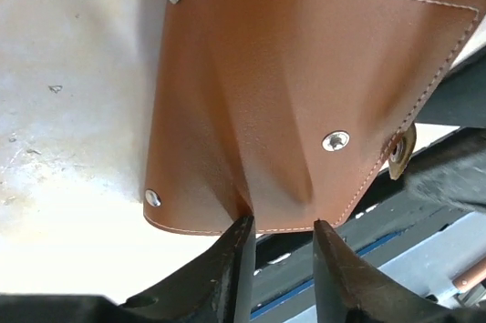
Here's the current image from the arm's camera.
[request] How much lateral travel brings the tool tip in line with the brown card holder @ (313, 45)? Measure in m.
[reply] Right 0.008 metres.
[request] If I'm looking through this camera, how far away is the brown card holder @ (313, 45)? Measure in m.
[reply] 0.097 metres.
